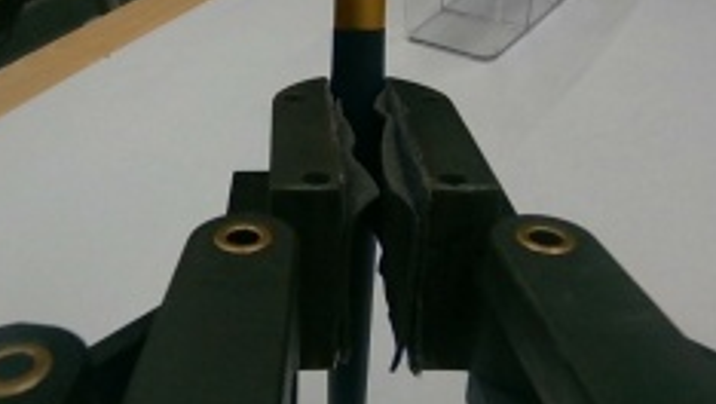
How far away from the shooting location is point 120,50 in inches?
16.63

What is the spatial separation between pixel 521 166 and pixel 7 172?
0.255 m

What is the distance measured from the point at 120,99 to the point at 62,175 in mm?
71

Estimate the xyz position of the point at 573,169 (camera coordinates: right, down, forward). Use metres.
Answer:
(0.094, -0.015, 0.299)

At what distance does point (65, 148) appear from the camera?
0.343 metres

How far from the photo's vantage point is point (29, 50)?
188.0cm

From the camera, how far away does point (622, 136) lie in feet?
1.030

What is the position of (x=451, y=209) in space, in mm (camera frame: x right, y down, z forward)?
(11, 1, 81)

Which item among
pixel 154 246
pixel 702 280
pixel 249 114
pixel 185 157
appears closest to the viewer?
pixel 702 280

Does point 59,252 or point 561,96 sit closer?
point 59,252

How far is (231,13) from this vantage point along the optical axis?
45.2 cm

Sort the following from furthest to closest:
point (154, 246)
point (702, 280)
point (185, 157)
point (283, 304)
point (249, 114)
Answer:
point (249, 114) > point (185, 157) > point (154, 246) > point (702, 280) > point (283, 304)

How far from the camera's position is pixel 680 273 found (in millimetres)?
250

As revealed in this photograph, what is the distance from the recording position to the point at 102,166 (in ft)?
1.076

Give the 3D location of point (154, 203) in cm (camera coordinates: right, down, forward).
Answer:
(-9.5, 0.1, 30.3)

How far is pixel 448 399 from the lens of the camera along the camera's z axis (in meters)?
0.218

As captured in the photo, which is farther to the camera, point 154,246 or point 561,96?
point 561,96

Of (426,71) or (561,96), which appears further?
(426,71)

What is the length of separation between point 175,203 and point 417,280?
9.28 inches

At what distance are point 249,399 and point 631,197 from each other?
10.19 inches

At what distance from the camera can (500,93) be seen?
35.0cm

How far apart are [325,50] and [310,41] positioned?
0.017m

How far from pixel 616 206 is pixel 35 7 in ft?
7.337
